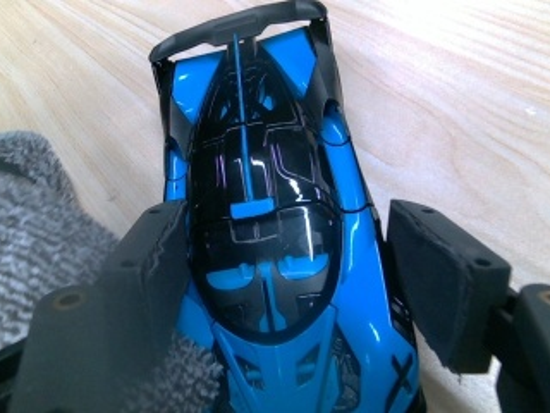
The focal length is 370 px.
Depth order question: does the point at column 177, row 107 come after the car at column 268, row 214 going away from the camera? yes
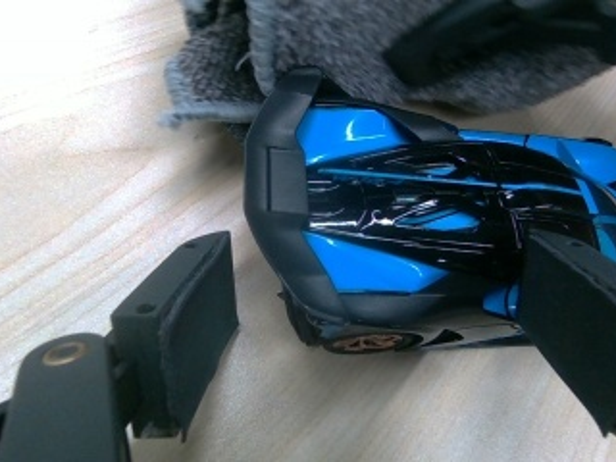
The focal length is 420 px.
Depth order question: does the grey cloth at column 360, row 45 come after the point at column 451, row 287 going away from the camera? yes
